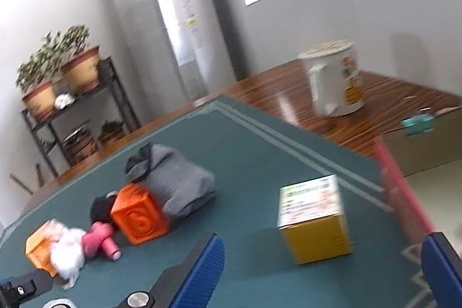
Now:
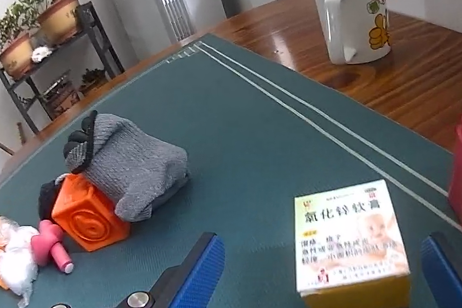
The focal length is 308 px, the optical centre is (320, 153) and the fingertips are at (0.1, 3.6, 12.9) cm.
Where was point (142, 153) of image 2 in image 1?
[185, 171]
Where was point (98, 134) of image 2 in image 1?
[154, 157]
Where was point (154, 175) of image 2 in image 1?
[193, 186]
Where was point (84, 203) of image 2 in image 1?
[139, 204]
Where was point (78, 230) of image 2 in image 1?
[130, 226]
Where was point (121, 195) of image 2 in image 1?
[169, 198]
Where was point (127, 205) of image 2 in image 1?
[173, 204]
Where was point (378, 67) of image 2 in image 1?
[352, 118]
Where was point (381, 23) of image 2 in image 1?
[354, 84]
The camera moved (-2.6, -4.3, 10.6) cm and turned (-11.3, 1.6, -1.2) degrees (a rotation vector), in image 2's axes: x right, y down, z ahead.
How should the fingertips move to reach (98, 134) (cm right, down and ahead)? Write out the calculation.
Same point in image 1: (154, 157)
Lens distortion: too large to triangulate
Depth: about 17.6 cm
Right of the camera: about -15.8 cm
Down from the camera: about -1.4 cm
From the fingertips = (right, down, depth) - fingertips = (-15.8, -1.4, 17.6) - (0.1, 3.6, 12.9) = (-15.9, -5.0, 4.7) cm
Is that point where the fingertips would close? no
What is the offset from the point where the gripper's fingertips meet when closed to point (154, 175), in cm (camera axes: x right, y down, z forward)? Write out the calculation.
Same point in image 1: (193, 186)
Lens distortion: noticeable, but triangulation still works here
Without the rotation = (193, 186) rotated by (11.3, -1.6, 1.2) degrees = (183, 122)
Shift in y = 122 - 175 = -53 px
Pixels from centre = 122 - 153 = -31 px
Depth = (focal length * move down - pixels from centre * move ahead) / shift = (308 * (-4.3) - (-31) * 10.6) / (-53) = (-1324.4 - (-328.6)) / (-53) = -995.8 / (-53) = 18.8 cm
Right of the camera: about -11.4 cm
Down from the camera: about 1.5 cm
From the fingertips = (right, down, depth) - fingertips = (-11.4, 1.5, 18.8) - (0.1, 3.6, 12.9) = (-11.5, -2.1, 5.9) cm
Is that point where the fingertips would close? no
